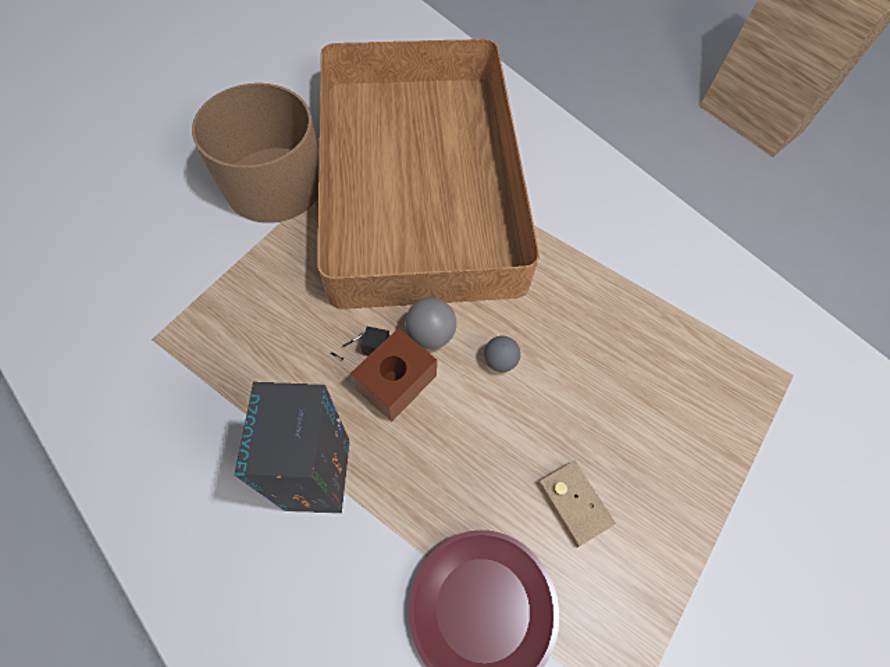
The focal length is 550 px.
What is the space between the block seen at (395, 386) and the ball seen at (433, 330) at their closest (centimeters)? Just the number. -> 0.5
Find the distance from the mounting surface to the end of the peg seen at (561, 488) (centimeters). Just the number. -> 0.7
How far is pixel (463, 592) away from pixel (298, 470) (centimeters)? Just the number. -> 21.6
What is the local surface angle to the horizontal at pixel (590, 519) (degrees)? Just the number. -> 0
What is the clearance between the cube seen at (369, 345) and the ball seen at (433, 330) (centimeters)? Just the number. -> 1.8
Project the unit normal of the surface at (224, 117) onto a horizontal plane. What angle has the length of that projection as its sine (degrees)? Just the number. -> 88
